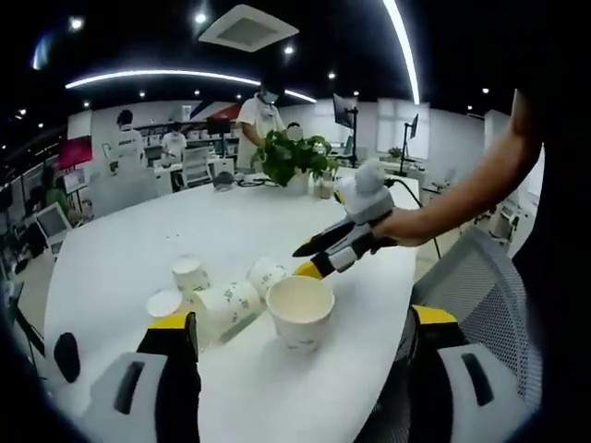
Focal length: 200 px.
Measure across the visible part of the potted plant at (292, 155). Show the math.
Actual size ≈ 30.3 cm
Edges: (266, 137), (322, 175)
Size in pixels = √((322 − 266)² + (175 − 137)²) = 68 px
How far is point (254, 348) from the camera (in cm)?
22.1
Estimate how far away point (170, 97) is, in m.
3.536
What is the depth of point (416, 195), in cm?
105.0
